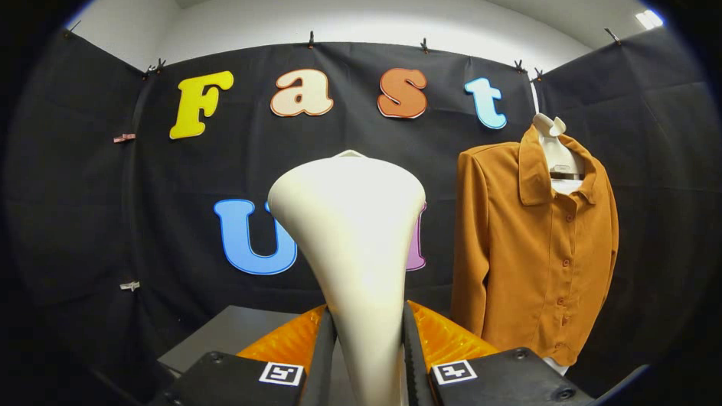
Of the two, the surface at x=428, y=355 and the orange shirt at pixel x=533, y=255, the farther is the orange shirt at pixel x=533, y=255.
As for the surface at x=164, y=230 and the surface at x=419, y=50, the farther away is the surface at x=419, y=50.
The range from the camera to the surface at x=419, y=105 is 98.2 cm.
The range offset of the surface at x=198, y=323 beyond the surface at x=426, y=346 is 75.3 cm.
In this image, the depth of the surface at x=192, y=346 is roughly 33.0 cm.
